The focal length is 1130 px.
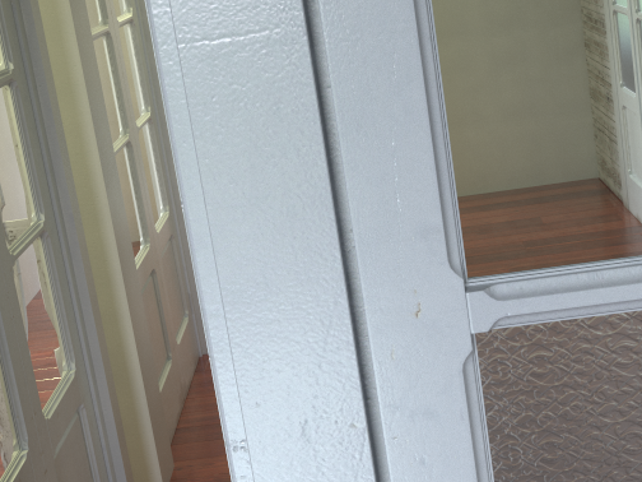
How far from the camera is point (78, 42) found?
3639mm

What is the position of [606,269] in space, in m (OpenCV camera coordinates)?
(0.21, 0.02, 0.86)

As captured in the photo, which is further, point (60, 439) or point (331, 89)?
point (60, 439)

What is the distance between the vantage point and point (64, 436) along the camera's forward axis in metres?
3.18

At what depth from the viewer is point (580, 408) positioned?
899mm

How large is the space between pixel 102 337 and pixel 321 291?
274 centimetres

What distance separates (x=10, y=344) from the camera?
2.79 m

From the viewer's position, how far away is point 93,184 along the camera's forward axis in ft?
12.3

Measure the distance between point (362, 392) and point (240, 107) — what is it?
0.24 m

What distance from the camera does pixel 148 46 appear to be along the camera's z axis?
495cm

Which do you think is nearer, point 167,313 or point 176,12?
point 176,12

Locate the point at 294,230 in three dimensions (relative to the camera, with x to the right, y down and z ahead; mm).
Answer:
(-19, -8, 835)

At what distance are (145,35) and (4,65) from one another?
1.92 metres

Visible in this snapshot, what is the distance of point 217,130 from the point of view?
2.68ft

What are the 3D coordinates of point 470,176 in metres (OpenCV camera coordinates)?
(0.11, -0.05, 0.85)

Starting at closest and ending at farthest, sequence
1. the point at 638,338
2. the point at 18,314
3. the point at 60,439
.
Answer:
the point at 638,338 → the point at 18,314 → the point at 60,439

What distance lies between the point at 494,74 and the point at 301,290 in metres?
0.21

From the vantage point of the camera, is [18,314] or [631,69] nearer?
[631,69]

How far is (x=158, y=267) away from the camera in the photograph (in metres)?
4.65

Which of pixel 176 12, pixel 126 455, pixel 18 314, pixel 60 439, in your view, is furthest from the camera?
pixel 126 455

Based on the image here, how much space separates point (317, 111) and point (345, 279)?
5.2 inches

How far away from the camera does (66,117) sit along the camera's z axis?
12.1 feet

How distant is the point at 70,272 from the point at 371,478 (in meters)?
2.58
